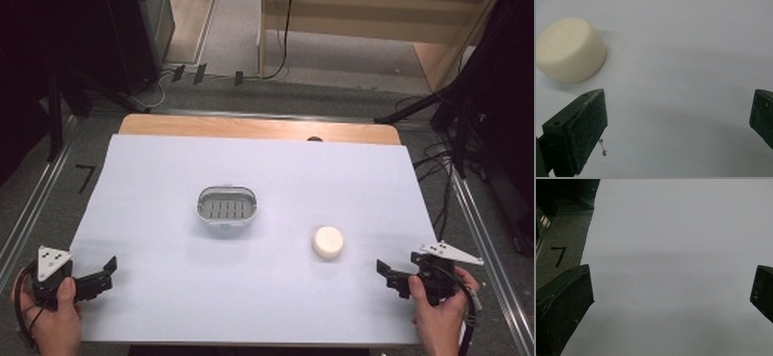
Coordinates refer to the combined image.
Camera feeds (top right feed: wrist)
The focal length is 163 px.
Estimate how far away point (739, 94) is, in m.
0.132
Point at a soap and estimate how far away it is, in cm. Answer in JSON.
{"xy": [568, 50], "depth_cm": 14.4}
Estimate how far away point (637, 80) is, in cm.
15.6
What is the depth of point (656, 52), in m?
0.169
